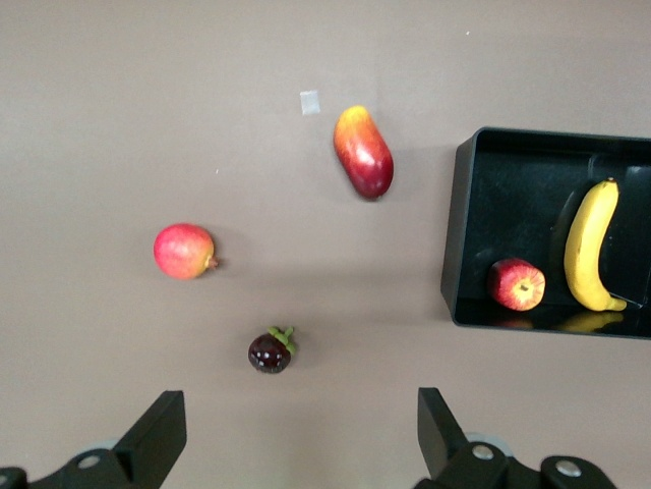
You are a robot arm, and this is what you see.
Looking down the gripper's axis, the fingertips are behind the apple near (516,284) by 34.9 cm.
